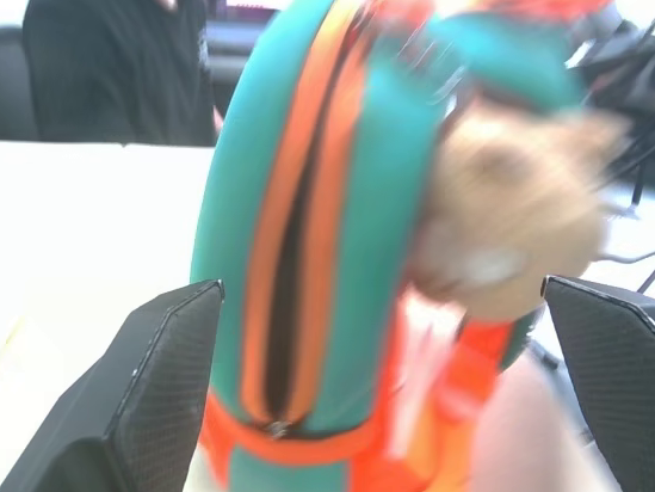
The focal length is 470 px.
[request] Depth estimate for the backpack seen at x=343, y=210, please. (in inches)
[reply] 5.0
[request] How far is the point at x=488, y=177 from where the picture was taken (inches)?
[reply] 5.3
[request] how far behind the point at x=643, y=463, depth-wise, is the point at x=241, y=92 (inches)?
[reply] 2.3
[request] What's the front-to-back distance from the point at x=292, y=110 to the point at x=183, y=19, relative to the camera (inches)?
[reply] 31.4
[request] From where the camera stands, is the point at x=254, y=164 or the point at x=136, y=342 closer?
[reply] point at x=136, y=342
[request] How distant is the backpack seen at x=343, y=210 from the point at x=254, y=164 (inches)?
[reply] 1.0
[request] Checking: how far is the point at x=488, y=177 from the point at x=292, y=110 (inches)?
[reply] 2.3
